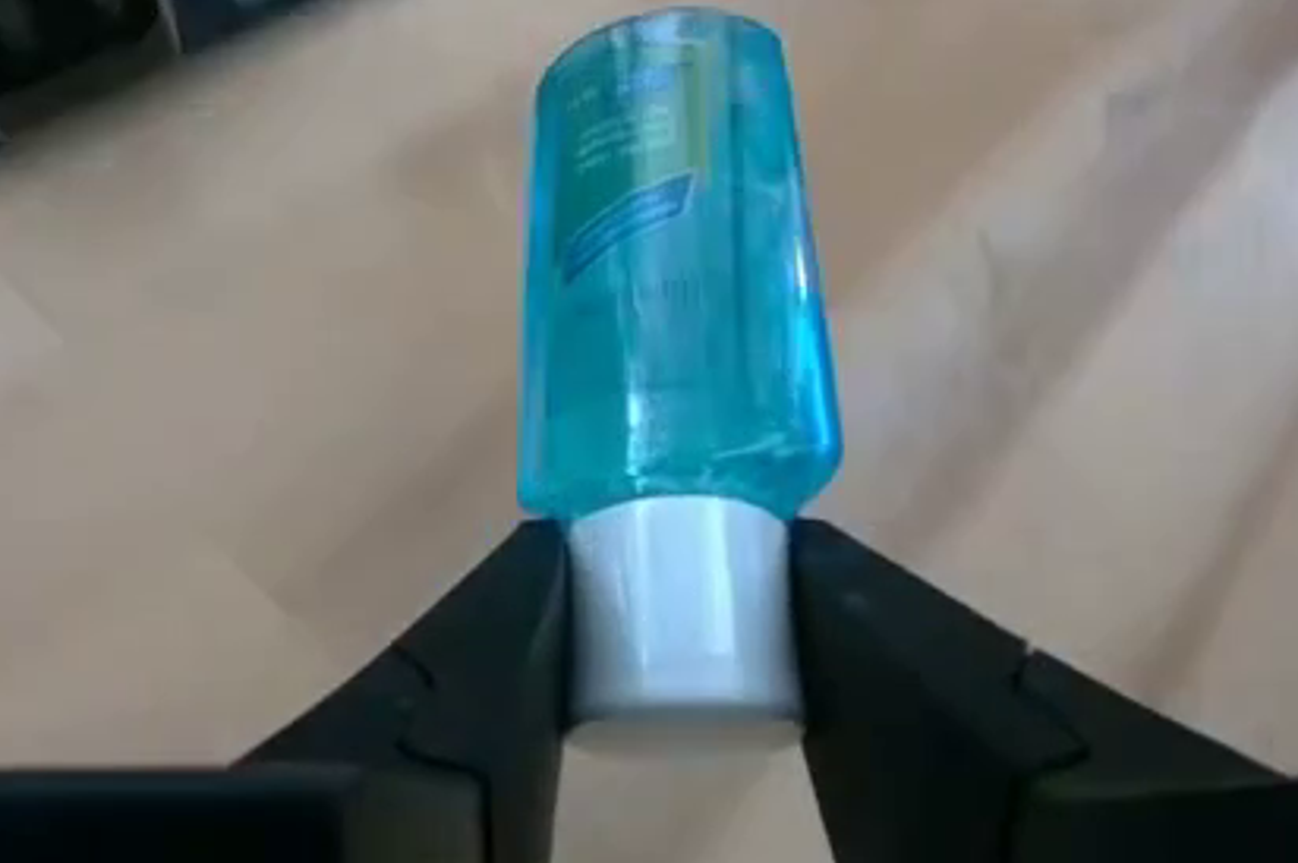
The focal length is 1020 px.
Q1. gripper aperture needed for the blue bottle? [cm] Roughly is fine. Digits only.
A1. 3

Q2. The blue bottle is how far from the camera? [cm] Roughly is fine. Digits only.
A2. 10

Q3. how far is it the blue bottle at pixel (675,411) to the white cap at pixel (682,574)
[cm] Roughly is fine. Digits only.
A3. 2

